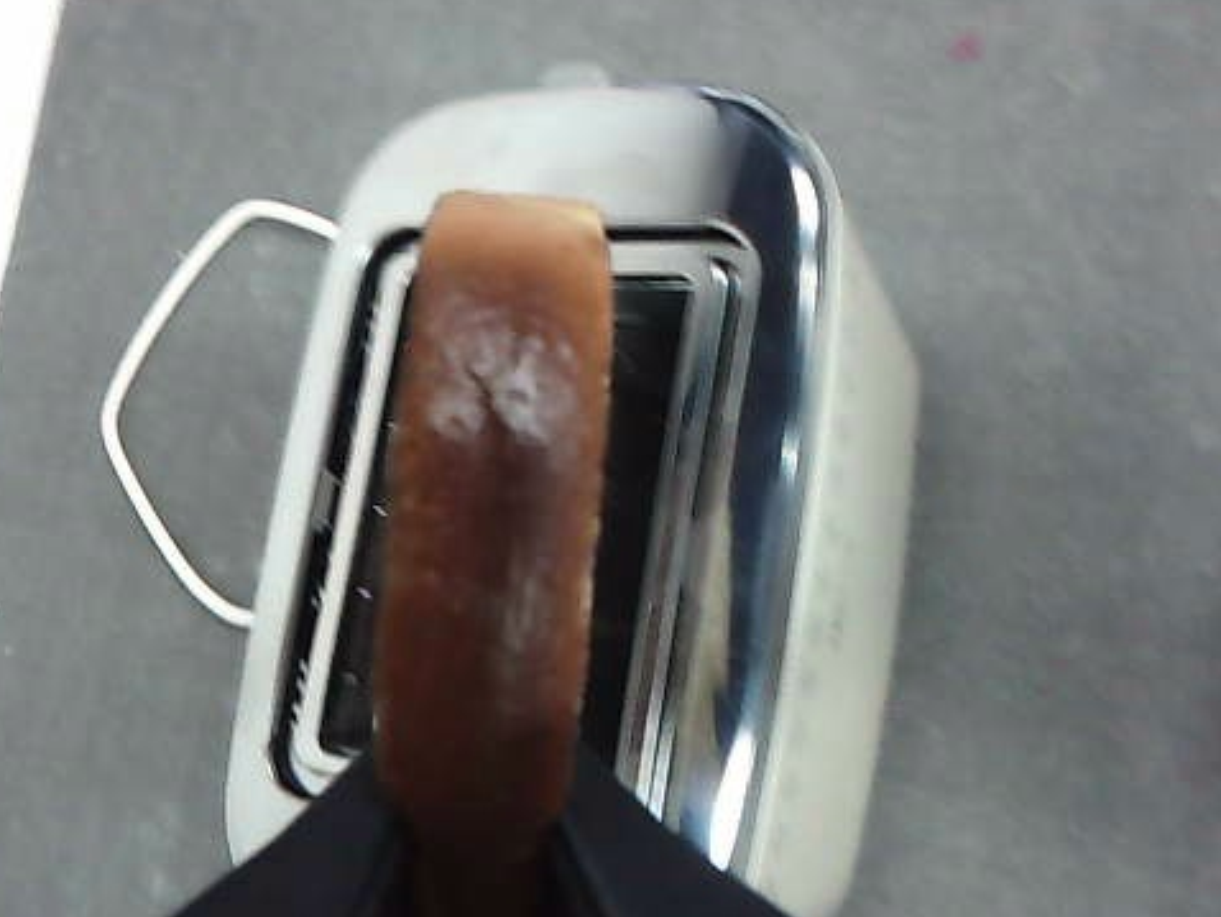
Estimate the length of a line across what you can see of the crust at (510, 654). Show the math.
Physical size ≈ 1.7 cm
Edge pixels: (373, 643), (587, 661)
Size in pixels = √((587 − 373)² + (661 − 643)²) = 215 px
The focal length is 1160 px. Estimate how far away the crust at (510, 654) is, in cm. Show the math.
Depth = focal length × physical size / size in pixels = 1160 × 1.7 / 215 = 9.2 cm
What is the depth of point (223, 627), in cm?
58.4
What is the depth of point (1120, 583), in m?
0.40
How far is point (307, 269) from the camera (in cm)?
59.8
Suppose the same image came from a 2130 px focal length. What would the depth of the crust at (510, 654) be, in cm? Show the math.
Depth = focal length × physical size / size in pixels = 2130 × 1.7 / 215 = 16.8 cm
